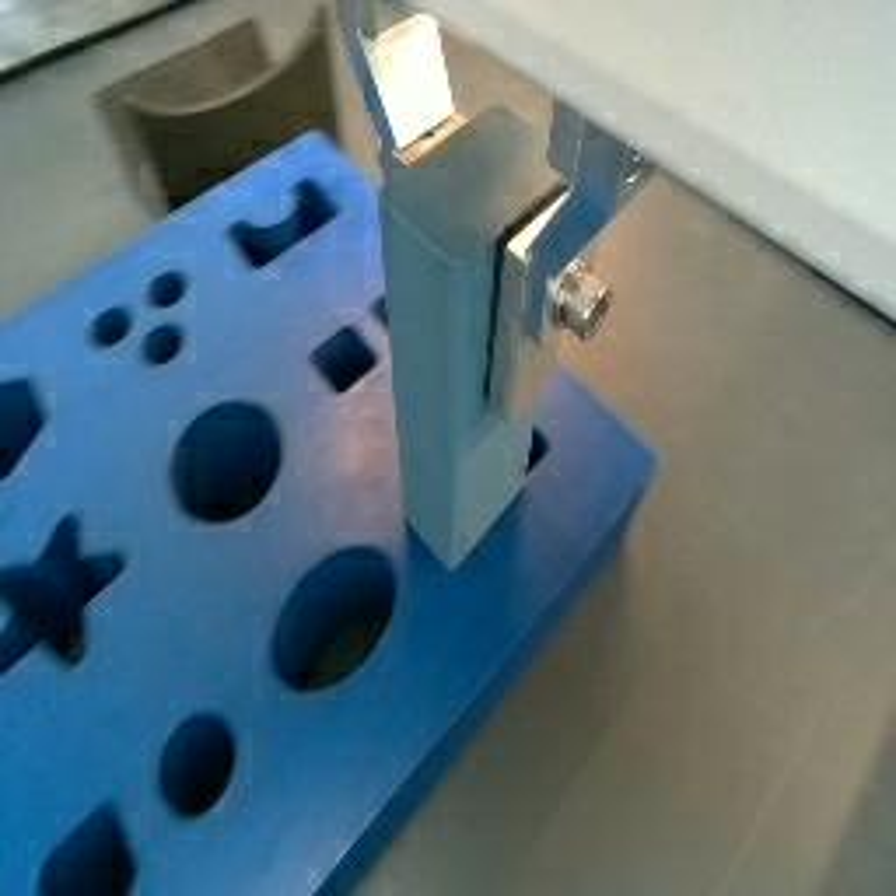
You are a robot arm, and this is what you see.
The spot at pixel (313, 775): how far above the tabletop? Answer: about 0.051 meters
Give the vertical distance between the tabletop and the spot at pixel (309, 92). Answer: about 0.043 meters
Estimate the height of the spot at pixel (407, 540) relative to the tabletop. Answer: about 0.050 meters
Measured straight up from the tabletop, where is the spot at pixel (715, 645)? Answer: about 0.000 meters
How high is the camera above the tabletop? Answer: about 0.221 meters
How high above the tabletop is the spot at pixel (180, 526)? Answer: about 0.050 meters
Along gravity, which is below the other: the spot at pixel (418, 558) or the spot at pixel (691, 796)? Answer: the spot at pixel (691, 796)
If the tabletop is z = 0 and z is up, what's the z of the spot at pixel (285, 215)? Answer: about 0.050 meters
